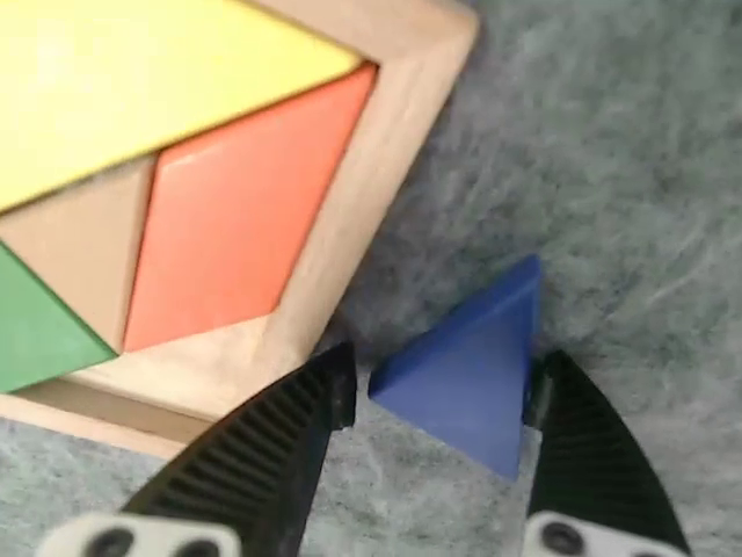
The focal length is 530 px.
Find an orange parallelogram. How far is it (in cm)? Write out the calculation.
Position in the image: (231, 222)
Edges: (155, 167), (307, 233)
Size in pixels = sqrt((307 - 155)^2 + (233 - 167)^2) = 166 px
Physical size ≈ 2.7 cm
Depth = focal length * physical size / size in pixels = 530 * 2.7 / 166 = 8.6 cm
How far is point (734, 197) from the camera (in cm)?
8.1
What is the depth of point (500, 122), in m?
0.078
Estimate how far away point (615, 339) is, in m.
0.102
